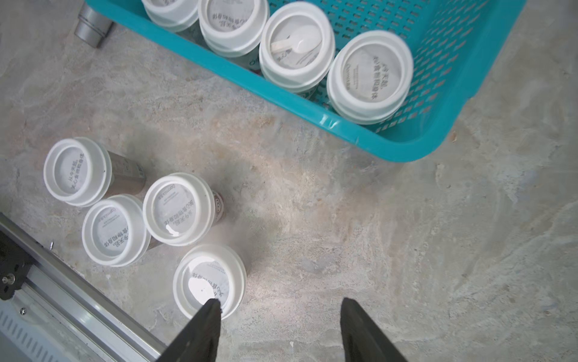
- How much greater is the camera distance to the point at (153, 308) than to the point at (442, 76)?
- Roughly 12.2 cm farther from the camera.
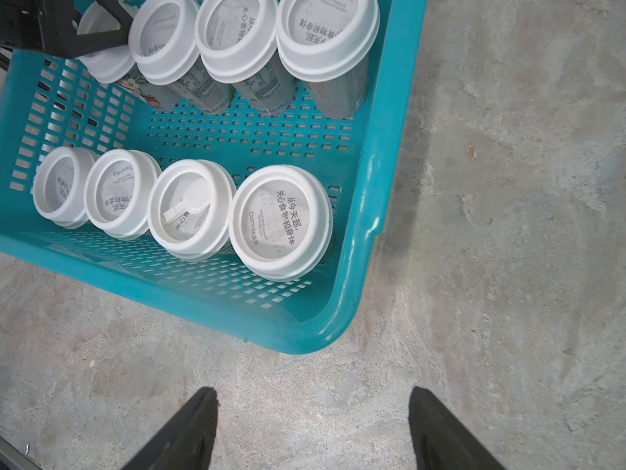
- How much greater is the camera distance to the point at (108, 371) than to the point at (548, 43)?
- Roughly 8.6 cm farther from the camera.
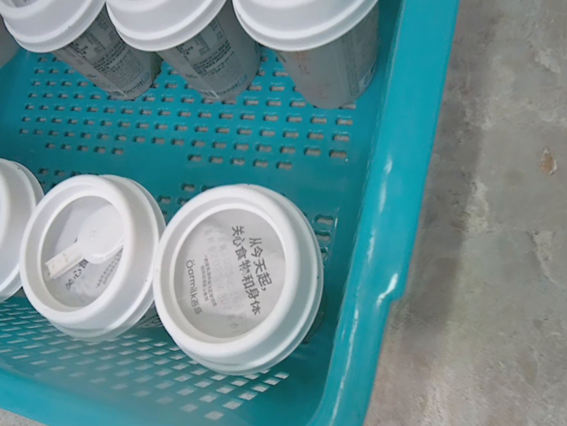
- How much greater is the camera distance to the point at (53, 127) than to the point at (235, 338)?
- Roughly 17.9 cm farther from the camera.
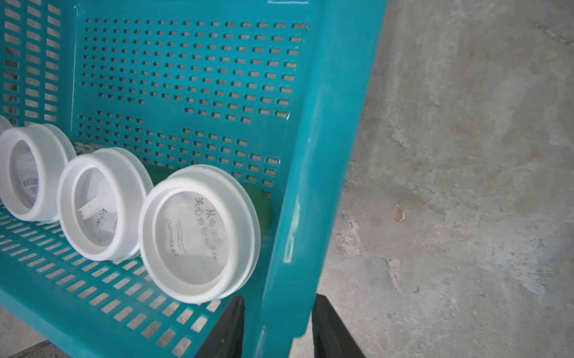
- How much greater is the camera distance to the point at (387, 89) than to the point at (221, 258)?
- Roughly 2.9 cm farther from the camera.
